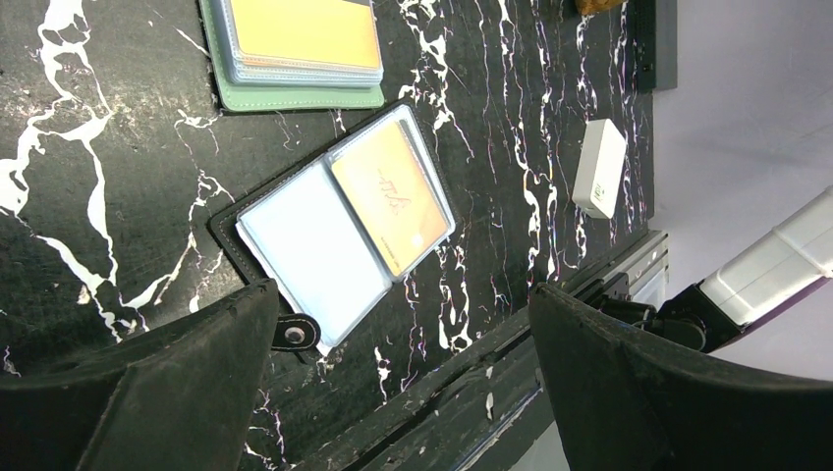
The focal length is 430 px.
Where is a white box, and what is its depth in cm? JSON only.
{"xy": [594, 190], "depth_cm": 47.2}
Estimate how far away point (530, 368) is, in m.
0.445
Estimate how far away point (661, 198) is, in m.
0.710
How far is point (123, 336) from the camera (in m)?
0.186
